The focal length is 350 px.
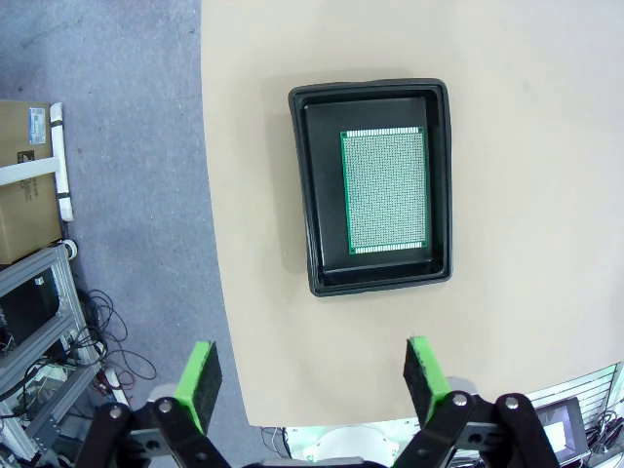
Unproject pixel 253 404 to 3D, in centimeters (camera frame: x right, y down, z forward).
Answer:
(-7.4, 21.0, 40.8)

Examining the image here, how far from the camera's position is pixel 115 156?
1155 millimetres

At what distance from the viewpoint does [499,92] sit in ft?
0.99

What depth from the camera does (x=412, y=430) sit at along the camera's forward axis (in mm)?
591

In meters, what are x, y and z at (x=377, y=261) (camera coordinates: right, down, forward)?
(0.066, 0.023, 0.350)

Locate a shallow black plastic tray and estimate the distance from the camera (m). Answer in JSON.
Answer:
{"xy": [307, 191], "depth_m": 0.299}

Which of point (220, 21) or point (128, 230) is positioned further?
point (128, 230)

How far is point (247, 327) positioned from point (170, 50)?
1097mm

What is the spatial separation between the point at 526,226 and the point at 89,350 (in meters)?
1.57

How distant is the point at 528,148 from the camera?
1.040 ft

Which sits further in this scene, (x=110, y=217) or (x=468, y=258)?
(x=110, y=217)

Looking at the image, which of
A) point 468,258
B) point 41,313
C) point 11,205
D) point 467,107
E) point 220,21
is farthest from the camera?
point 41,313

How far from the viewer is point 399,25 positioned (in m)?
0.28

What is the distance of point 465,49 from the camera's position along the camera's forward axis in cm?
28.9

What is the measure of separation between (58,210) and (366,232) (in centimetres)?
140.8

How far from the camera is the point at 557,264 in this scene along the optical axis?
356 mm

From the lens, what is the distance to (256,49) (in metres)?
0.29

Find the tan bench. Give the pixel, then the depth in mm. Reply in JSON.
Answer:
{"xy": [526, 293], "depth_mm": 366}

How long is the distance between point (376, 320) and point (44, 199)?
1.36m
